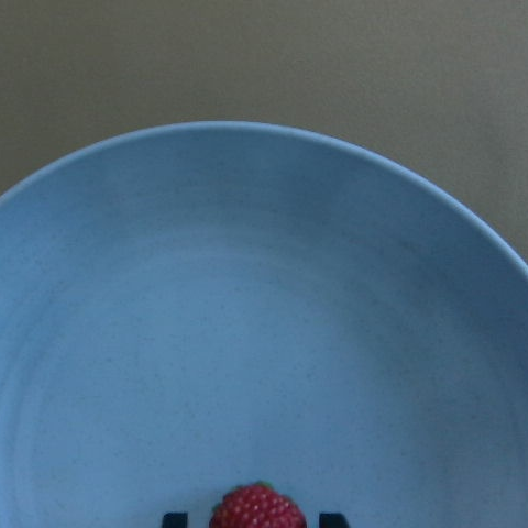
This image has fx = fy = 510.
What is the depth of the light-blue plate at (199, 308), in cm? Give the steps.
Real size ≈ 12.8 cm
Edge pixels: (210, 123), (210, 506)
Apparent size = 506 − 123 = 383 px
Distance from the camera = focal length × real size ÷ apparent size = 510 × 12.8 ÷ 383 = 17.0 cm
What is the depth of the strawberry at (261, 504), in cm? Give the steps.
Real size ≈ 2.4 cm
Edge pixels: (219, 504), (295, 504)
Apparent size = 295 − 219 = 76 px
Distance from the camera = focal length × real size ÷ apparent size = 510 × 2.4 ÷ 76 = 16.1 cm
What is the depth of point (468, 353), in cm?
15.9
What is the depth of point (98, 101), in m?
0.191
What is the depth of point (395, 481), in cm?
16.5
